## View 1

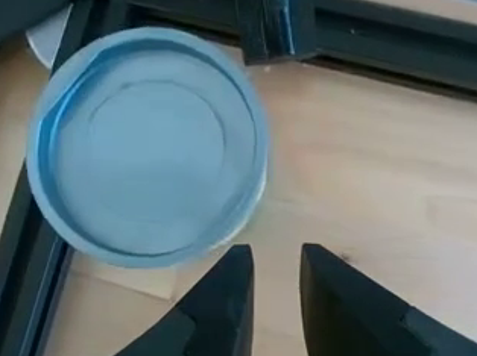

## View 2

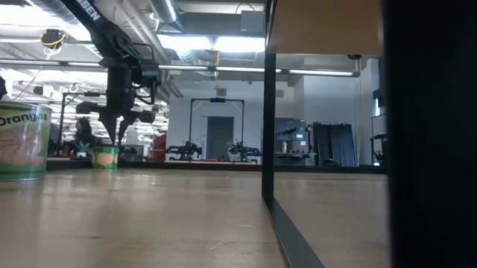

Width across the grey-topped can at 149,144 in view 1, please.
63 millimetres

